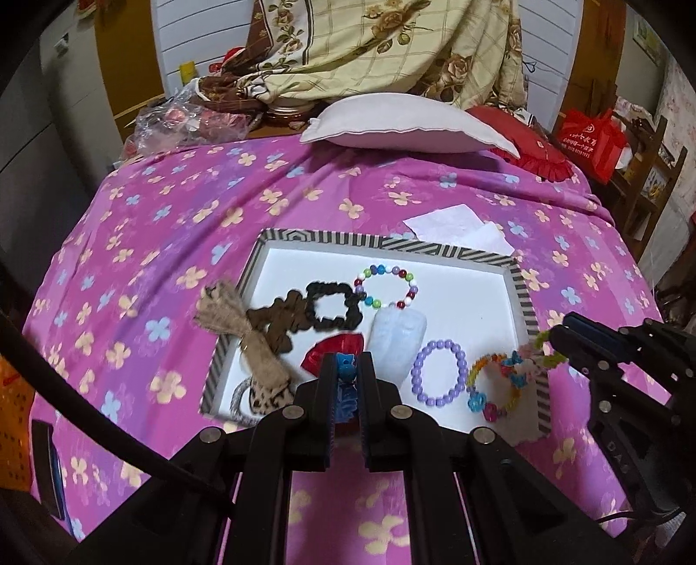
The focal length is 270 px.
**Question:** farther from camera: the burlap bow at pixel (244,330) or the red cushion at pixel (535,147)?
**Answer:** red cushion

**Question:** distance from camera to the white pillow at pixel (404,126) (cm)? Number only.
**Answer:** 38.4

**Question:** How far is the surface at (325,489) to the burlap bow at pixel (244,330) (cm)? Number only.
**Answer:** 16.4

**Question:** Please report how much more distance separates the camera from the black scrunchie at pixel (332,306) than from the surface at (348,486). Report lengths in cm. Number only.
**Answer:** 10.3

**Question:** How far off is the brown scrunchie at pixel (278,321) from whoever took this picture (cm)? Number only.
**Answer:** 26.0

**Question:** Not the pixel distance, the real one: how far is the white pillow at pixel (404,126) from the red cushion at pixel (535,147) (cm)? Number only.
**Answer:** 41.7

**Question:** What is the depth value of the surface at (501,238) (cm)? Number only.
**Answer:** 36.5

